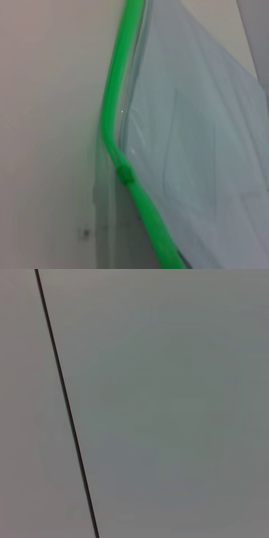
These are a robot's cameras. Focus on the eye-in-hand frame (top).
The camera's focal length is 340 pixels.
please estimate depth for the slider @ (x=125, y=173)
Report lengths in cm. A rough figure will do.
Maybe 22cm.
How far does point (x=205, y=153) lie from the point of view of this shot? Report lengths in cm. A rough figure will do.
Somewhere near 30cm.
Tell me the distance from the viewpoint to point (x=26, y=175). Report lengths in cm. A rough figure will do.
Looks like 18cm.
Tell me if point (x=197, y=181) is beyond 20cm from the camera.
yes
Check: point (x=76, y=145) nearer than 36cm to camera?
yes
